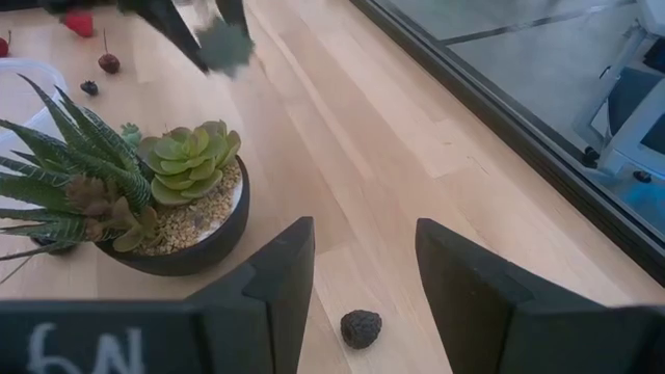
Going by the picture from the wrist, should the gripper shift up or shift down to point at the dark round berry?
down
